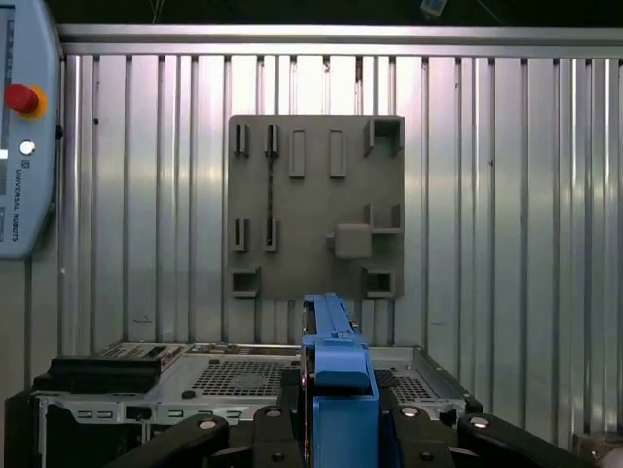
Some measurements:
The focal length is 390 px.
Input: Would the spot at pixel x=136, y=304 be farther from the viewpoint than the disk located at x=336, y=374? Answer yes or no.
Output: Yes.
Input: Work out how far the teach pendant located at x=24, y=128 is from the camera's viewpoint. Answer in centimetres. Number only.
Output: 42.5
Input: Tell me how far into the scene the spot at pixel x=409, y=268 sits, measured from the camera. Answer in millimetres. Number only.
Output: 463
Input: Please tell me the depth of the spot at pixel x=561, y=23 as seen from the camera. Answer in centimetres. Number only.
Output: 129.3
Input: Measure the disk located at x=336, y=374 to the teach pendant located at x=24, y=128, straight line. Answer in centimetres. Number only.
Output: 47.1
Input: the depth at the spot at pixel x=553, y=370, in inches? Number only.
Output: 18.2
